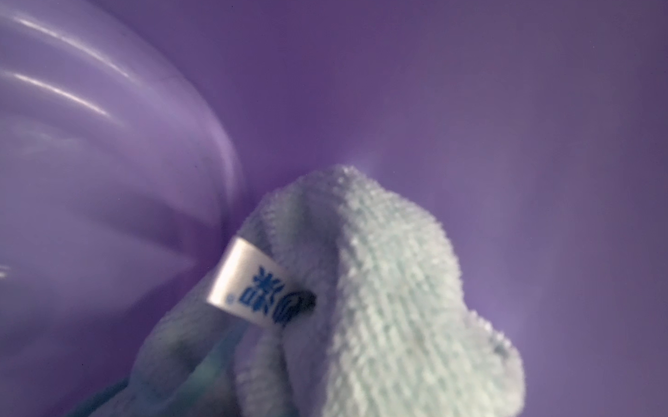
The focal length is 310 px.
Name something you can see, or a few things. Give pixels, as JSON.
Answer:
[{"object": "cloth", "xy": [382, 310]}]

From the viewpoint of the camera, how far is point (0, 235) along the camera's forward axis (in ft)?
0.253

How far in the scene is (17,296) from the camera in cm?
7.9

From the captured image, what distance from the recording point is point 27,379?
81 mm

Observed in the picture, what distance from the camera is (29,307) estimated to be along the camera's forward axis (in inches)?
3.17
